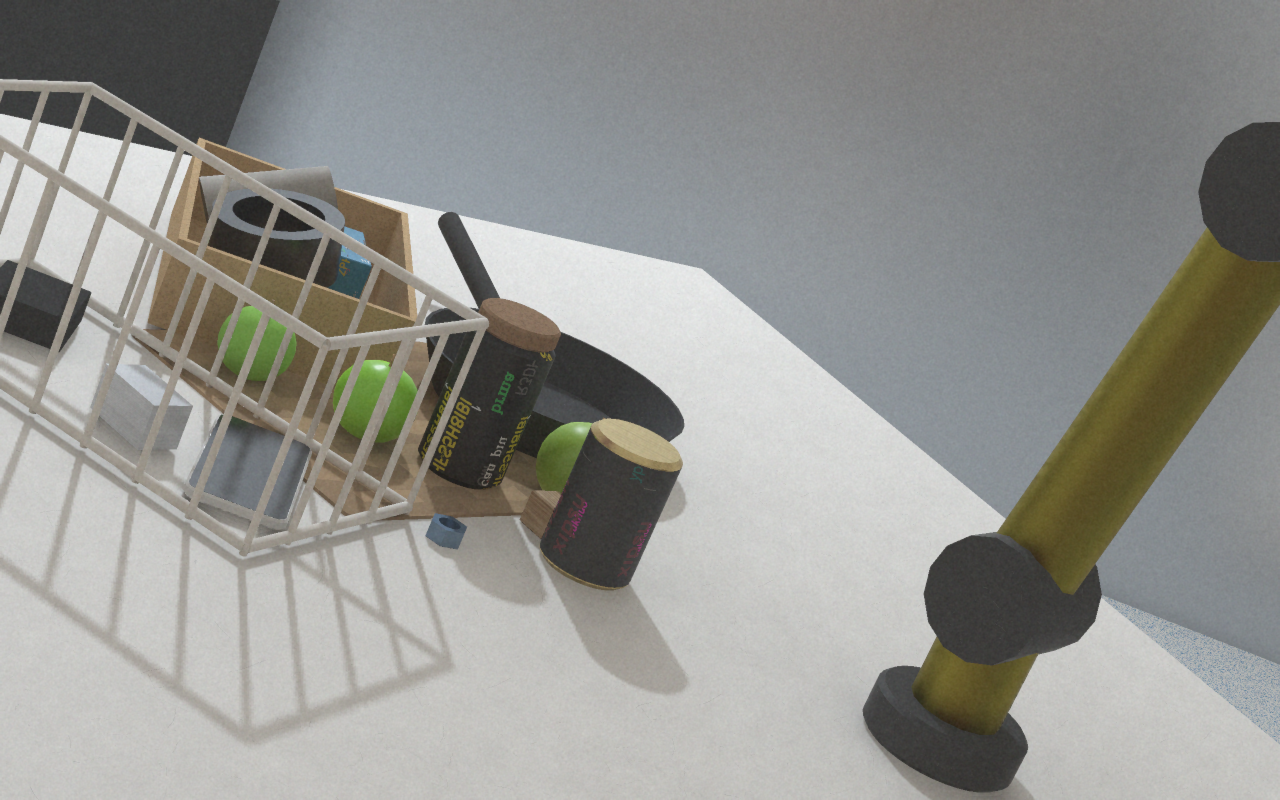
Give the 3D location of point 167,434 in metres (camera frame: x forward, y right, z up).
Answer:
(1.661, -0.331, -0.024)

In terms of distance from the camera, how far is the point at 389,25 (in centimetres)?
445.4

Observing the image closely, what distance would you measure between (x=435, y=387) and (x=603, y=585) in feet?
1.05

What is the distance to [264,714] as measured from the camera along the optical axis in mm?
1386

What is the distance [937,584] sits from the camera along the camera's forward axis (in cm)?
168.5

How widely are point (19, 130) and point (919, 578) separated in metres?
0.93

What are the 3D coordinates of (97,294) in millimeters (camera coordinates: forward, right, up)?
(1898, -434, 84)

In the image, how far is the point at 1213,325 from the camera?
1582 mm

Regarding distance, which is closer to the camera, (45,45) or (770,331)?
(770,331)

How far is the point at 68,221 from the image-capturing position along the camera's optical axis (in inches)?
79.83

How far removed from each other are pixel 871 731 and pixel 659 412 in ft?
1.51

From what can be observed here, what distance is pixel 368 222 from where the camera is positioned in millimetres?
2172

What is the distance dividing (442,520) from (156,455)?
213 millimetres

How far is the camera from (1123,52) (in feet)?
14.72

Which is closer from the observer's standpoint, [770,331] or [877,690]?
[877,690]

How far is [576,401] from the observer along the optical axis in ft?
6.94

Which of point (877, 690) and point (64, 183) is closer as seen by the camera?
point (64, 183)

